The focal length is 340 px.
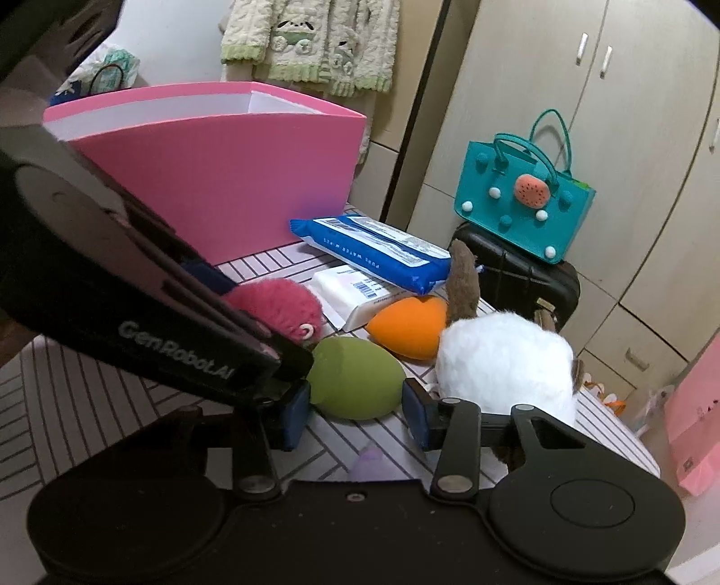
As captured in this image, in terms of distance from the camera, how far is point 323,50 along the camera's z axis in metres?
0.727

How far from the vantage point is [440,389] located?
155mm

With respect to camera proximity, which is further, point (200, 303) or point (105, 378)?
point (105, 378)

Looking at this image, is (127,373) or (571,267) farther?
(571,267)

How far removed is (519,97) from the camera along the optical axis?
2.185 feet

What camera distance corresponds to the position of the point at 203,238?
0.201m

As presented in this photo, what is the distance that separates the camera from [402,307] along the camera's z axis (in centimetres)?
19.1

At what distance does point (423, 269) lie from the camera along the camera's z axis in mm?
196

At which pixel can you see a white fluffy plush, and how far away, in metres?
(506, 362), 0.129 metres

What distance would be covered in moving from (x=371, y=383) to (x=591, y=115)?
0.889 m

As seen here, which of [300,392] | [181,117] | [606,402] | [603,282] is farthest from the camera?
[606,402]

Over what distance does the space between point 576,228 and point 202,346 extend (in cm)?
77.4

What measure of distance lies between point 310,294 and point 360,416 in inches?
2.53

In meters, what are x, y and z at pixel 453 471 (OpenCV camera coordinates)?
(0.021, 0.034, 0.064)

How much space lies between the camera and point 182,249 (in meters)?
0.139

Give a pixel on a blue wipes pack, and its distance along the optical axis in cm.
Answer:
(374, 252), 20.5 cm

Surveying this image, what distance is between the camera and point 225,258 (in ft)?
0.739

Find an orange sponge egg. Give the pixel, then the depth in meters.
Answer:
[407, 331], 0.186 meters

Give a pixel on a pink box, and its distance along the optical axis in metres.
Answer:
(216,171), 0.176 metres

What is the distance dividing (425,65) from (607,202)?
1.844ft

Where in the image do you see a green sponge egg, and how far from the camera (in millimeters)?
(353,378), 145 millimeters

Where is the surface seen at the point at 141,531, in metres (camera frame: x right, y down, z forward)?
(-0.037, 0.038, 0.040)
